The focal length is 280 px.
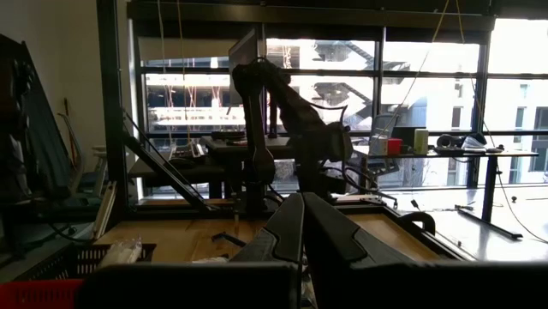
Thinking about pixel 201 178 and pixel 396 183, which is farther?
pixel 396 183

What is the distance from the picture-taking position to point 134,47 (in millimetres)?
3295

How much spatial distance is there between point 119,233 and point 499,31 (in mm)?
4582

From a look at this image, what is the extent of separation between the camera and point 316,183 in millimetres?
578

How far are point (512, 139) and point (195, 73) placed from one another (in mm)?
4149

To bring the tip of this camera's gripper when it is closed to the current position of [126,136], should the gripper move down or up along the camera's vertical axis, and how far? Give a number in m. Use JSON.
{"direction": "up", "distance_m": 0.062}

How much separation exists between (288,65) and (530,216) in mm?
3168

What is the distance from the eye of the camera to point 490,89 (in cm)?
353.7

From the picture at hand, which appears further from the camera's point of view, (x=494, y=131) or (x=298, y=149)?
(x=494, y=131)

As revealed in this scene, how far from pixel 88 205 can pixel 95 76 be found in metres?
3.109

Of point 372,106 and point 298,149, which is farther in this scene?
point 372,106

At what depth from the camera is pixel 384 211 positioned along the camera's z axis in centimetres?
78.2

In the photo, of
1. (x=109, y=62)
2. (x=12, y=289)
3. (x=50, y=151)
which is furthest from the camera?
(x=50, y=151)

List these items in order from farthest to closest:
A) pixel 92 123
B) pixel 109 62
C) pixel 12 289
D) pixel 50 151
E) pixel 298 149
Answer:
1. pixel 92 123
2. pixel 50 151
3. pixel 109 62
4. pixel 298 149
5. pixel 12 289

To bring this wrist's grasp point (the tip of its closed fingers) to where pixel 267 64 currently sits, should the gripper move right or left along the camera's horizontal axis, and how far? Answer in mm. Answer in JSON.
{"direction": "left", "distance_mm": 41}

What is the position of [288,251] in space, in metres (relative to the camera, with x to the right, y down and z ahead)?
(0.002, 0.022, 0.062)

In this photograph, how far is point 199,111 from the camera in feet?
11.248

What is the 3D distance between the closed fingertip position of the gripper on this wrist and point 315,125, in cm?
47.2

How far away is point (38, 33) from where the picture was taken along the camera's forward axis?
2853mm

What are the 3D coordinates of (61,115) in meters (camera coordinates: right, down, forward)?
(-2.473, -0.440, 3.107)

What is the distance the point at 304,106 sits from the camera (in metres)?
0.603

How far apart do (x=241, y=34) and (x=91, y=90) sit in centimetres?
187.7

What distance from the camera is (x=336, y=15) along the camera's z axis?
3.392 meters

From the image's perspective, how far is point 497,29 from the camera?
3477 mm

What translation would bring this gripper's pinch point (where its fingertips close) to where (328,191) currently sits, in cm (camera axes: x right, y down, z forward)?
(9.4, 6.2, 49.0)

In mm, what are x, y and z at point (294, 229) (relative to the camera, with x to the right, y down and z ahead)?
(4, 20, 73)

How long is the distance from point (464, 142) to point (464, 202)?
40.56 inches
